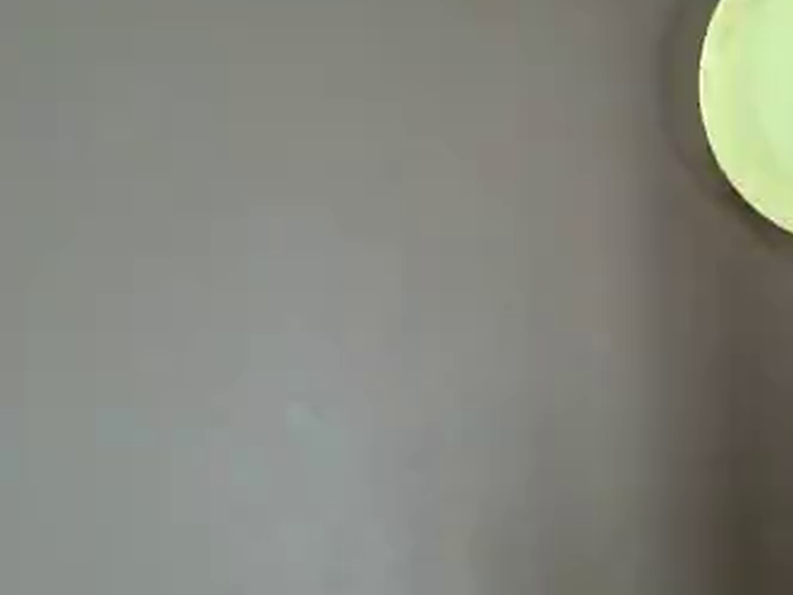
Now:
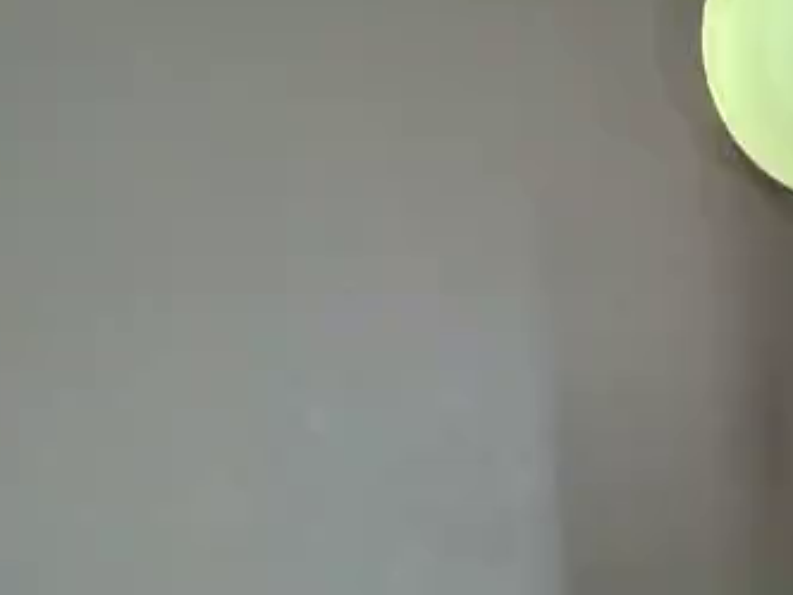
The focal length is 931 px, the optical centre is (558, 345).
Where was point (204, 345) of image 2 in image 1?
[187, 335]
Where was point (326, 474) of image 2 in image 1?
[302, 470]
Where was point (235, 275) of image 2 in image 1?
[225, 268]
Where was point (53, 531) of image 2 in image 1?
[14, 515]
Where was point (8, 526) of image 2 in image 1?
out of view
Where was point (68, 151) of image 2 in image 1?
[61, 132]
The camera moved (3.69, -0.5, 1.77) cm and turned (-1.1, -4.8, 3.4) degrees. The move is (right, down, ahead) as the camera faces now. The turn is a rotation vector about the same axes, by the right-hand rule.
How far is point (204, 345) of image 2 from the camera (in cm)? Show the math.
Match in image 1: (187, 335)
Lens distortion: small
Corrected for the turn = (187, 335) rotated by (1.1, 4.8, -3.4) degrees = (274, 337)
Parallax in x = 274 − 204 = 70 px
Pixels from centre = 274 − 558 = -284 px
Depth = (focal length × move right − pixels from centre × move ahead) ÷ parallax = (931 × 3.69 − (-284) × 1.77) ÷ 70 = (3435.39 − (-502.68)) ÷ 70 = 3938.07 ÷ 70 = 56.3 cm
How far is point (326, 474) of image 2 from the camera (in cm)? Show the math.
Match in image 1: (302, 470)
Lens distortion: small
Corrected for the turn = (302, 470) rotated by (1.1, 4.8, -3.4) degrees = (392, 462)
Parallax in x = 392 − 326 = 66 px
Pixels from centre = 392 − 558 = -166 px
Depth = (focal length × move right − pixels from centre × move ahead) ÷ parallax = (931 × 3.69 − (-166) × 1.77) ÷ 66 = (3435.39 − (-293.82)) ÷ 66 = 3729.21 ÷ 66 = 56.5 cm
